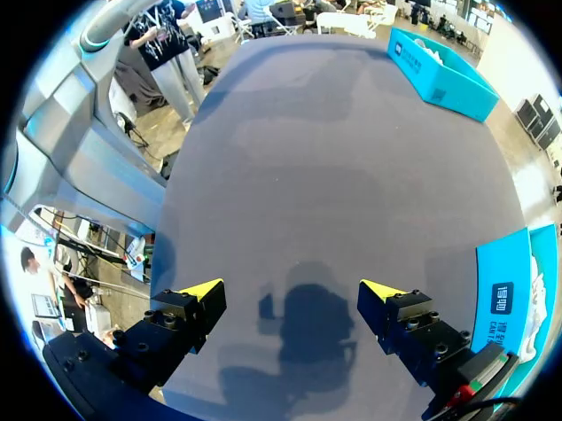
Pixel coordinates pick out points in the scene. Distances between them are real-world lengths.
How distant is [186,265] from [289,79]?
1.695 ft

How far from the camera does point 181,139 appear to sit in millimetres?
1539

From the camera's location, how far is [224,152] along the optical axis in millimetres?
360

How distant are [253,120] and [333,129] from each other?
176 mm

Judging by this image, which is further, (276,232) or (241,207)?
(241,207)

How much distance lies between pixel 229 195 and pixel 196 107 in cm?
174.3

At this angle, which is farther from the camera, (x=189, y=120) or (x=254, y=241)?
(x=189, y=120)

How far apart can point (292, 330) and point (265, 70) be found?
2.183ft

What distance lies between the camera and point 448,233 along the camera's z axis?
0.751 feet

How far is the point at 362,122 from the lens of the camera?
0.34 metres

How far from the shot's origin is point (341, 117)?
1.137 ft

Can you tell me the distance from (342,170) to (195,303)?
29.3 cm

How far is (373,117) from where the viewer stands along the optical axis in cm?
33.7

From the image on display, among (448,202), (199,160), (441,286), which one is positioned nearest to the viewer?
(441,286)

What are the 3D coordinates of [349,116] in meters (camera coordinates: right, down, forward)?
(0.144, -0.204, 0.345)

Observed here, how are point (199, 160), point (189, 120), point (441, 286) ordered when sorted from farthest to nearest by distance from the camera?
1. point (189, 120)
2. point (199, 160)
3. point (441, 286)

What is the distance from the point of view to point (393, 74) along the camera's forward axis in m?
0.40

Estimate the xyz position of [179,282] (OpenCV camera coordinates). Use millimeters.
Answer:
(-183, 126, 279)

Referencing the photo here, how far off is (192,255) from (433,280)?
1.346 feet

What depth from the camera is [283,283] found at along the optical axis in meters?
0.26

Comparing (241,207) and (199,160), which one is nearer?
(241,207)

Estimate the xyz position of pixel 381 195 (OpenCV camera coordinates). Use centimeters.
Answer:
(16.6, -2.6, 27.5)

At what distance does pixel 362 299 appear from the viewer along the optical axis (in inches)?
4.03
